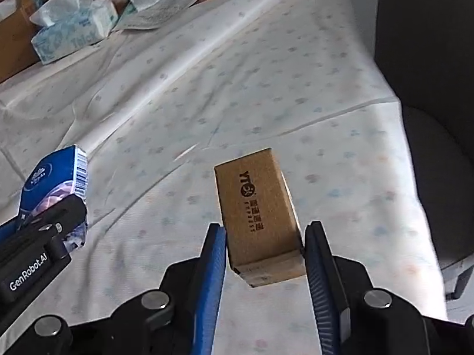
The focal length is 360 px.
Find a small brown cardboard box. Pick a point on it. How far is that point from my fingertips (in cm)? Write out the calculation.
Where the fingertips would meet: pixel (265, 238), depth ≈ 12.9 cm
Small brown cardboard box: pixel (263, 238), depth ≈ 12.6 cm
Forward = object depth − fingertip depth = 12.6 − 12.9 = -0.3 cm
Right of the fingertips ≈ -0.1 cm
Down from the fingertips ≈ -0.1 cm
Distance = √(forward² + right² + down²) = √((-0.3)² + (-0.1)² + (-0.1)²) = 0.3 cm
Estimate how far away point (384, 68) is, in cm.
69.4
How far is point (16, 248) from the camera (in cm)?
11.4
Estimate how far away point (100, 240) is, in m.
0.257
